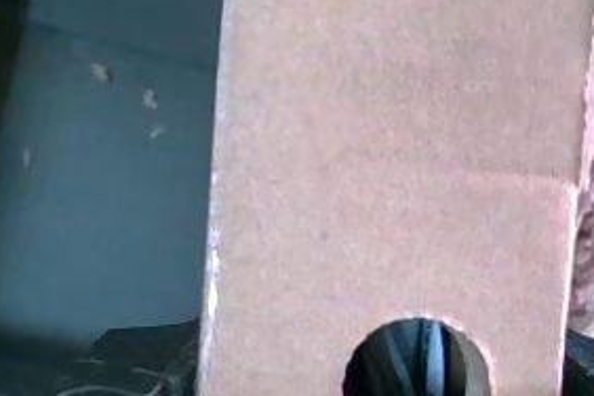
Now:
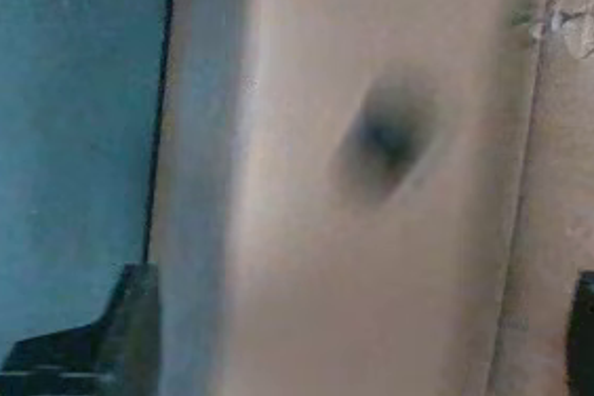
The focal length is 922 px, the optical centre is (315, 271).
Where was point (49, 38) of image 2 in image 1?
hidden
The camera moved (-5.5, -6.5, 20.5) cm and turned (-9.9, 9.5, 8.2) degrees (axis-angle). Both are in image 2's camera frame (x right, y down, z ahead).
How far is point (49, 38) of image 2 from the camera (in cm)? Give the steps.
Match in image 1: hidden, so can't triangulate
Depth ≈ 26.0 cm
